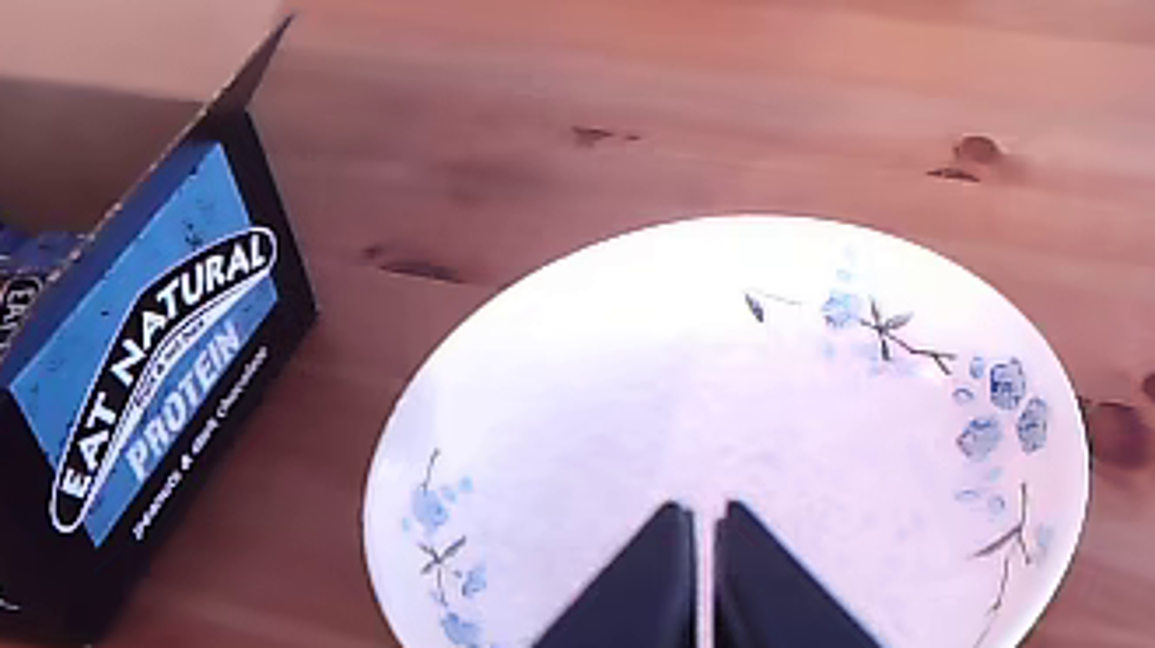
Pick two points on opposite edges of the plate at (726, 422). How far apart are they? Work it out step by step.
Real span ≈ 19.2 cm
Edges: (372, 464), (1086, 458)
Span in pixels = √((1086 − 372)² + (464 − 458)²) = 714 px
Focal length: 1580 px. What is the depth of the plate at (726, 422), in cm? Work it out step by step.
Distance = focal length × real span / span in pixels = 1580 × 19.2 / 714 = 42.5 cm
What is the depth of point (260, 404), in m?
0.514
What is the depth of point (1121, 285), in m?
0.508
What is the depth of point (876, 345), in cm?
48.1
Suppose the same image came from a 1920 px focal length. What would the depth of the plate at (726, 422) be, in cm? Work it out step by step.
Distance = focal length × real span / span in pixels = 1920 × 19.2 / 714 = 51.6 cm
